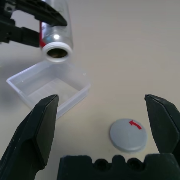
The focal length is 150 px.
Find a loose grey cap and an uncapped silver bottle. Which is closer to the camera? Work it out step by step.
Loose grey cap: at (128, 134), depth ≈ 19.8 cm
Uncapped silver bottle: at (55, 34), depth ≈ 22.2 cm
Depths: 19.8 < 22.2
Answer: loose grey cap
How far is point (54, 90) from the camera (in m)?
0.281
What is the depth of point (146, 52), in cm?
34.5
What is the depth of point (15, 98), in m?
0.277
